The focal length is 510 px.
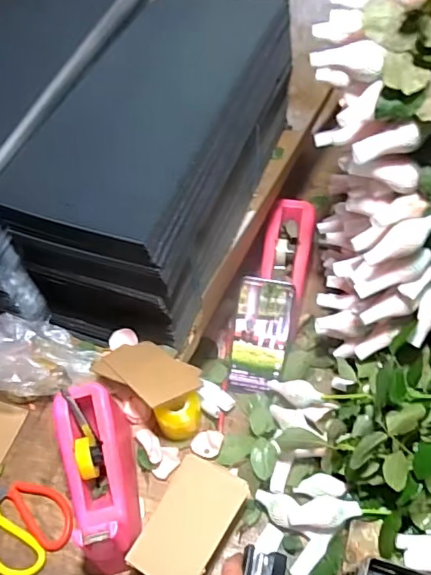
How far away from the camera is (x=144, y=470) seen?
0.64 m

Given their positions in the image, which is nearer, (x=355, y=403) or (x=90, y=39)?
(x=355, y=403)

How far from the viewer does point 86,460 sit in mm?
573

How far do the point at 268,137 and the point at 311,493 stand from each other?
610 mm

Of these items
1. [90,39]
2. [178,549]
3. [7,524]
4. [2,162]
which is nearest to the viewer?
[178,549]

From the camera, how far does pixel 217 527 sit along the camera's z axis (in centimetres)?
55.5

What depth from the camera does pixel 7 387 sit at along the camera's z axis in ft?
2.18

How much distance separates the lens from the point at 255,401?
69.3 cm

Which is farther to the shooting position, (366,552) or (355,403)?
(355,403)

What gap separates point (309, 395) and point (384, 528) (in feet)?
0.58

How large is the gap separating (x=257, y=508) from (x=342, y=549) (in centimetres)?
10.9

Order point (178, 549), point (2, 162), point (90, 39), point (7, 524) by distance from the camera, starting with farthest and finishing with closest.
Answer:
point (90, 39), point (2, 162), point (7, 524), point (178, 549)

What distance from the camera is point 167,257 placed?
2.039 ft

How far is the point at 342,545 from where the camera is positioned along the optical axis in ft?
1.87

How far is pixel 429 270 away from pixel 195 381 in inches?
12.30

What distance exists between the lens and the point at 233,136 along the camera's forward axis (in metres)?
0.76

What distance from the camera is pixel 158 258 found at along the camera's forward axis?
602 mm

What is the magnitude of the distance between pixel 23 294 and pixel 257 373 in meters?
0.35

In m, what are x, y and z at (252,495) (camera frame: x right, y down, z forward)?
(0.046, 0.258, 0.612)

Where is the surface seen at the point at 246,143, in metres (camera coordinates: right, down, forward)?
(0.047, -0.221, 0.820)

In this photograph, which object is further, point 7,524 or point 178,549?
point 7,524

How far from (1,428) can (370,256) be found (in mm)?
532

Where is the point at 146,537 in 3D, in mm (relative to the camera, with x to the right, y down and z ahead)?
(-78, 284, 555)
